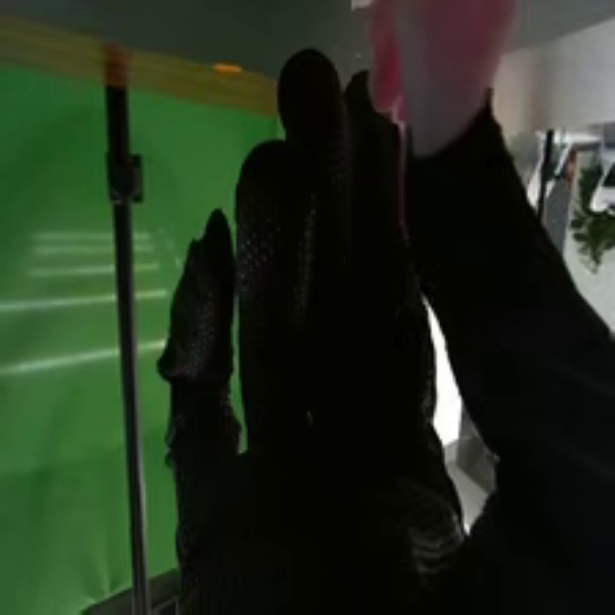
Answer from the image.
**Give me the direct distance from the surface at 50,190 to the surface at 72,333.
Options: 263 mm | 129 mm**
263 mm

**Give me the direct distance from the surface at 135,363 to the surface at 141,303.
Options: 163 mm | 478 mm | 819 mm | 279 mm**
819 mm

**Give me the direct distance from the surface at 166,105 to the surface at 111,426.
Options: 678 mm | 466 mm | 985 mm | 321 mm**
678 mm

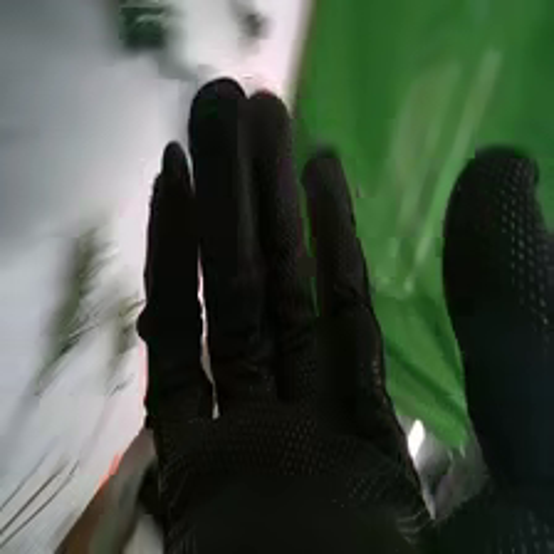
**Give me the direct distance from the surface at 389,129 to the surface at 429,389.
Options: 174 mm | 350 mm | 706 mm**
706 mm

**Give me the direct distance from the surface at 424,253 to the surface at 508,110.
Options: 196 mm | 415 mm | 285 mm**
415 mm

**Give me the direct distance from the surface at 377,208 to the surface at 493,63.
Options: 506 mm | 235 mm**
506 mm

